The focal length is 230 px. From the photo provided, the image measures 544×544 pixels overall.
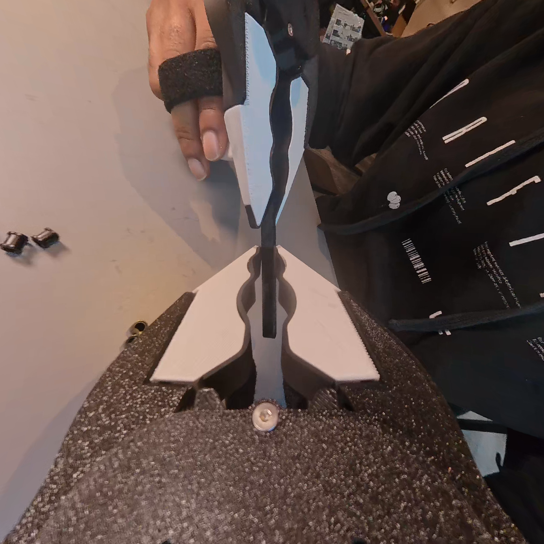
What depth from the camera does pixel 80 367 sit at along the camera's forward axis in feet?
0.35

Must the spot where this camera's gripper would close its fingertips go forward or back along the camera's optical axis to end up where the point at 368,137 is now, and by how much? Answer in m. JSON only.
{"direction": "forward", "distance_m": 0.168}

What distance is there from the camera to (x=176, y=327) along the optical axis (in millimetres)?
79

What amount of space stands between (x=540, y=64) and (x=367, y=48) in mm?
181

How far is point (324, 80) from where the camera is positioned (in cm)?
29.6

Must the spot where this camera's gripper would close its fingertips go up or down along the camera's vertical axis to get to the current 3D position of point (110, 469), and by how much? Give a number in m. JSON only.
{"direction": "down", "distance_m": 0.053}

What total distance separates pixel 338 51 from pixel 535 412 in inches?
16.81

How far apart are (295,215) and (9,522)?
0.892 ft

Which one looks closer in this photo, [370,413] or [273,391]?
[370,413]

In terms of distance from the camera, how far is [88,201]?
5.28 inches

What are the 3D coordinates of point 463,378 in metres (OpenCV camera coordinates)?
(0.173, 0.096, 0.206)

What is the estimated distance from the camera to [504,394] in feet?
0.63

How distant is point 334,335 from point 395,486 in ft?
0.13

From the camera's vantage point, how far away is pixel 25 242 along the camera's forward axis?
108 mm

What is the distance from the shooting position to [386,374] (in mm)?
65

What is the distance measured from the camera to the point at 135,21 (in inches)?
8.30

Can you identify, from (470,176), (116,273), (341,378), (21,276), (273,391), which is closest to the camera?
(341,378)

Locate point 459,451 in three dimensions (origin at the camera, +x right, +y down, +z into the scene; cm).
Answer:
(4.1, 3.9, 5.0)

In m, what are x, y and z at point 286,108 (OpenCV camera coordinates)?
(0.010, -0.105, 0.147)

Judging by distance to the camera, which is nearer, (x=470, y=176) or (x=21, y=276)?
(x=21, y=276)

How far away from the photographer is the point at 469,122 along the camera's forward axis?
0.686 feet

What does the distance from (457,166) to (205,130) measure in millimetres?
221

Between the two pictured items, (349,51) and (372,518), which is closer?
(372,518)

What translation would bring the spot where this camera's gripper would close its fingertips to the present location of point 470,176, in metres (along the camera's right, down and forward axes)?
(0.173, -0.069, 0.046)

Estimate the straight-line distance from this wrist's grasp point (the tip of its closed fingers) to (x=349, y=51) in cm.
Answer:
32.6

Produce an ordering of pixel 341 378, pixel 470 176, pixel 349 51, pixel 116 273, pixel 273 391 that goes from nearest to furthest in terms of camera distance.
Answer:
pixel 341 378 < pixel 116 273 < pixel 273 391 < pixel 470 176 < pixel 349 51

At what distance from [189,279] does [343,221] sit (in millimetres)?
213
